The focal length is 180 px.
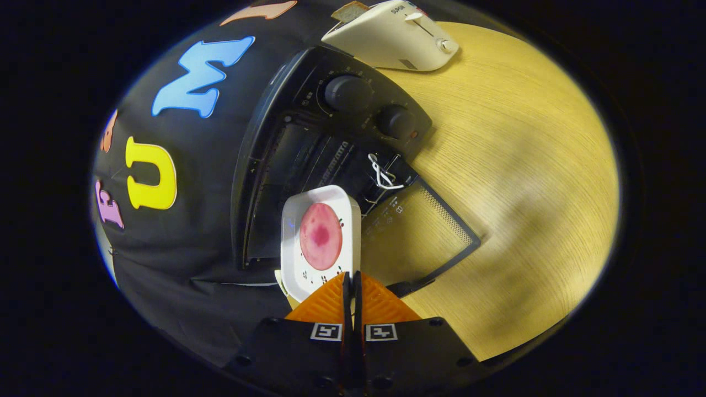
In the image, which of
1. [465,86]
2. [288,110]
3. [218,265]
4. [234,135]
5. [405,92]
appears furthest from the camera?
[218,265]

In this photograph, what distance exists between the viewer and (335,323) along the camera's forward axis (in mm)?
71

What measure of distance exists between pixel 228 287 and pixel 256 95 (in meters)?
0.860

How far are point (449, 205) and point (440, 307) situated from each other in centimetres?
14.4

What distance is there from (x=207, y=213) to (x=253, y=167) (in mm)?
597

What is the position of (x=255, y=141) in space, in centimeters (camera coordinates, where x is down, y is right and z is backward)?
(-5.5, -8.3, -11.8)

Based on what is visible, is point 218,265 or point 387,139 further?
point 218,265

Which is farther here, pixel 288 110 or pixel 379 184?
pixel 379 184

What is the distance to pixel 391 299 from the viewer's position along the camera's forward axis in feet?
0.318

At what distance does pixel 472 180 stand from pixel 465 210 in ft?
0.130

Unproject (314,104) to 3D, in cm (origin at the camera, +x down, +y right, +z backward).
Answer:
(-8.6, -3.4, -11.6)

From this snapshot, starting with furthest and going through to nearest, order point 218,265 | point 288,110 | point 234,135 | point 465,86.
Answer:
1. point 218,265
2. point 234,135
3. point 465,86
4. point 288,110

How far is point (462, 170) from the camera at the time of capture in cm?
17.6

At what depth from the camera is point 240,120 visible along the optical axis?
0.398 meters

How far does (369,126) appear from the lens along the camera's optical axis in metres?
0.153

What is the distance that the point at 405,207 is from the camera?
0.221m

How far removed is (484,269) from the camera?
137 millimetres

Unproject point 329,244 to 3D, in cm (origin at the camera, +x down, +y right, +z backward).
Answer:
(5.3, -3.1, -18.2)

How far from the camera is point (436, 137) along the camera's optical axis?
0.204 m

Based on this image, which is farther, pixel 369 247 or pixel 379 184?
pixel 369 247

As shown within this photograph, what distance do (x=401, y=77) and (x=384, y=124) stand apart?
24.5 cm

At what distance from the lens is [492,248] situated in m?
0.136

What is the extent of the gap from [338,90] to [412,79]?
0.821 ft
